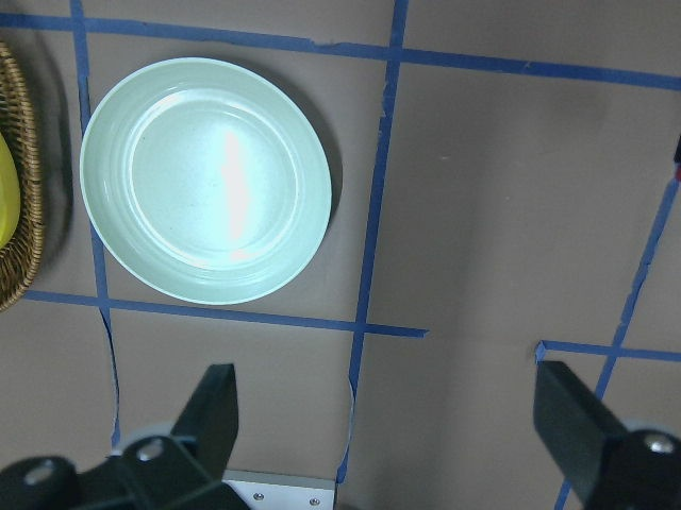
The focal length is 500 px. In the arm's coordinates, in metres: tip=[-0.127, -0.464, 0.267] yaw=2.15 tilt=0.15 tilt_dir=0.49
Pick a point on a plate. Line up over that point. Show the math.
Plate: at (206, 183)
Where the gripper would land: (373, 187)
Offset right in the image ≈ -0.135 m
Offset up in the image ≈ 0.008 m
Image right, in the arm's axes = (cos(yaw), sin(yaw)) = (cos(2.15), sin(2.15)) = (-0.547, 0.837)
Image up, in the arm's axes = (-sin(yaw), cos(yaw)) = (-0.837, -0.547)
Move = offset right · image right + offset up · image up = -0.135 · (-0.547, 0.837) + 0.008 · (-0.837, -0.547) = (0.067, -0.117) m
Goal = tip + move = (-0.127, -0.464) + (0.067, -0.117) = (-0.060, -0.581) m
Distance to move = √(0.067² + (-0.117)²) = 0.135 m
Lined up already (within 0.02 m)? 0.135 ≥ 0.02, so no
